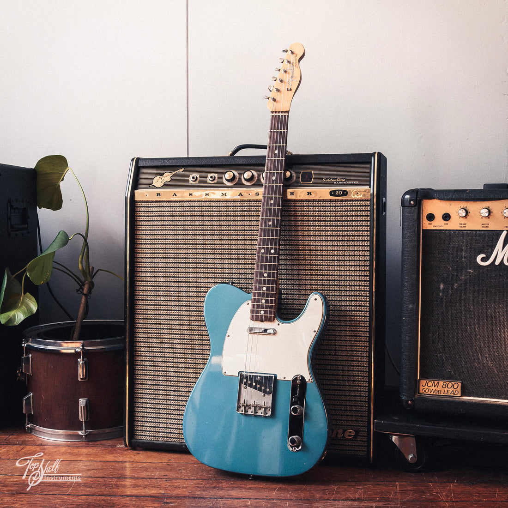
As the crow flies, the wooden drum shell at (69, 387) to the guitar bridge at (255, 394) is 0.5 m.
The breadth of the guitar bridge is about 0.1 m.
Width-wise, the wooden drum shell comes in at 0.3 m.
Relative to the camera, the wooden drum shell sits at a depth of 1.8 m.
